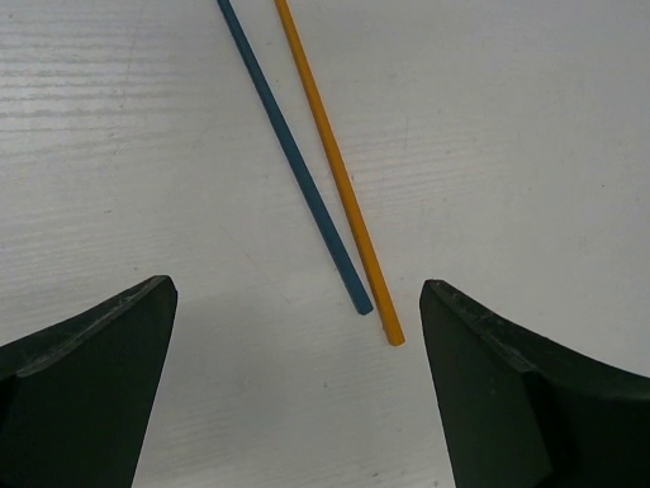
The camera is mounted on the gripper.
Please report the distance between the lens and the orange utensil located at (327, 148).
(A) 48cm (B) 23cm (C) 101cm (D) 11cm
(B) 23cm
What distance separates the spot at (464, 188) from the camera?
(A) 26cm (B) 12cm
(A) 26cm
Which of the spot at (36, 297) or the desk located at (574, 72) is the shorter distance from the camera?
(A) the desk located at (574, 72) (B) the spot at (36, 297)
(B) the spot at (36, 297)
How far away does the dark blue utensil located at (276, 123) sit from the point where this was shot?
(A) 3cm (B) 6cm (C) 12cm (D) 22cm
(D) 22cm
How far is the spot at (469, 50) from me, looking through this camera?
(A) 53cm (B) 25cm (C) 12cm (D) 111cm
(B) 25cm
Distance of the spot at (442, 443) from the lens?
(A) 7cm (B) 26cm (C) 13cm
(B) 26cm
What's the range from the camera to the spot at (494, 372)?
(A) 5cm (B) 2cm (C) 9cm (D) 18cm
(C) 9cm
Please determine whether the spot at (508, 146) is closer to the camera than the spot at (207, 241).
(A) Yes (B) No
(B) No
